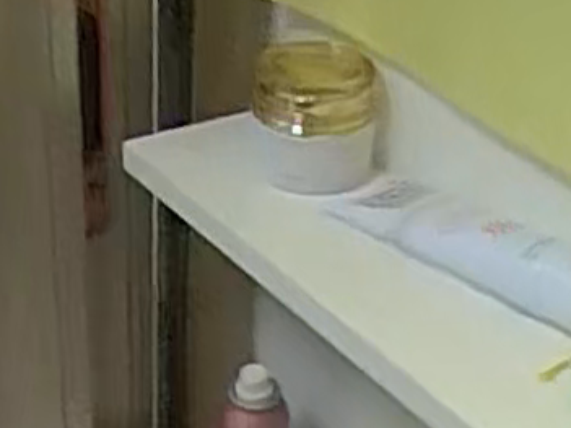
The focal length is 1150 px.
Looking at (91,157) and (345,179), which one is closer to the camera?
(345,179)

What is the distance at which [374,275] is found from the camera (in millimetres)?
521

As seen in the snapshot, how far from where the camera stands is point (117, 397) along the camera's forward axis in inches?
30.61

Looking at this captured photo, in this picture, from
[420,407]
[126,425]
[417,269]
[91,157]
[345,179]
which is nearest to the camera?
[420,407]

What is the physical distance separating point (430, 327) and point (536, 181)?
0.272 feet

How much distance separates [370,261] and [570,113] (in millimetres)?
160

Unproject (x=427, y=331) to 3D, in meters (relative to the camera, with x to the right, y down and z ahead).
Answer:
(0.061, 0.051, 0.492)

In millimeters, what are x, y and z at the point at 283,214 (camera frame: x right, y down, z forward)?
(-1, 0, 565)

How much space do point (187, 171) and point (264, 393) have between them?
16.1 cm

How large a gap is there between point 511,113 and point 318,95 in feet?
0.393

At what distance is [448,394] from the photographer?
441 mm

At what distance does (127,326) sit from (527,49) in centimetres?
32.8

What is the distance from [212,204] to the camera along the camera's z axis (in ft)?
1.887

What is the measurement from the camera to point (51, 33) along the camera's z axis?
613 mm

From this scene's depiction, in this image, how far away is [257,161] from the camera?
0.585 metres

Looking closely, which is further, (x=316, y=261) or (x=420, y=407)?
(x=316, y=261)

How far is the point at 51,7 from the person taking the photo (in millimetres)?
600

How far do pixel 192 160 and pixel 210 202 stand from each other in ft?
0.140

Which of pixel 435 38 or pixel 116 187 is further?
pixel 116 187

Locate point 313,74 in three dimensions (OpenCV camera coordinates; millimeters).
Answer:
(14, -70, 577)

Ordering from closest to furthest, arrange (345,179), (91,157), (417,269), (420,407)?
(420,407), (417,269), (345,179), (91,157)

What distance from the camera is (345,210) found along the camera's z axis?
56.0 cm

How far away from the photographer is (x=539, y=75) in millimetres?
582
